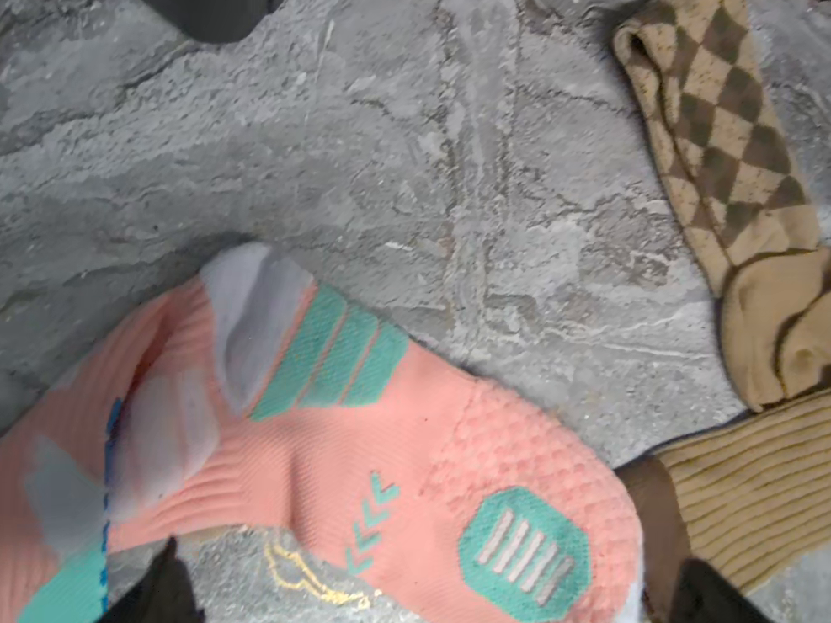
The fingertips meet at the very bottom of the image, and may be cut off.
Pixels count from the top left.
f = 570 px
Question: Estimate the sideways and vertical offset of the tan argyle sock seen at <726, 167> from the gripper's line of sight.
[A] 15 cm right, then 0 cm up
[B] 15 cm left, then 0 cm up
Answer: A

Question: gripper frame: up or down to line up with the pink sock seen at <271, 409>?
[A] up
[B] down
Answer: B

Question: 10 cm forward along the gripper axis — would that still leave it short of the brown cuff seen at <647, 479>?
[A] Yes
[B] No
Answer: A

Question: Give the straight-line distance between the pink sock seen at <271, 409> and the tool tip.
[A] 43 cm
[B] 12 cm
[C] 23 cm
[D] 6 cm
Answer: B

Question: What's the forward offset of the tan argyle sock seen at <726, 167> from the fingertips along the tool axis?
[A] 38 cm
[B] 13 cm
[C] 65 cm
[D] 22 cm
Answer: D

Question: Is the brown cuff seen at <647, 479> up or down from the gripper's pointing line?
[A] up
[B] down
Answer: B

